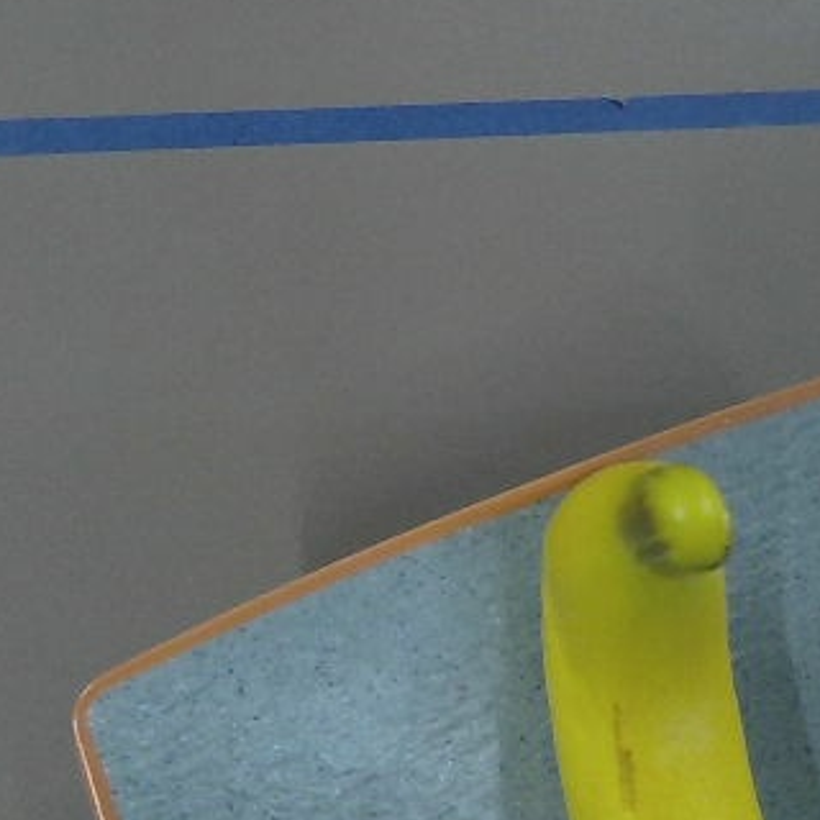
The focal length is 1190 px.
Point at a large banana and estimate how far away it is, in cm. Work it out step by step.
Position in the image: (634, 603)
Edges: (561, 758), (740, 730)
Apparent size = √((740 − 561)² + (758 − 730)²) = 181 px
Physical size ≈ 3.6 cm
Depth = focal length × physical size ÷ apparent size = 1190 × 3.6 ÷ 181 = 23.7 cm
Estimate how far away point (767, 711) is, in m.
0.265
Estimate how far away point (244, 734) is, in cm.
24.8
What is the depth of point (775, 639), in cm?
26.7
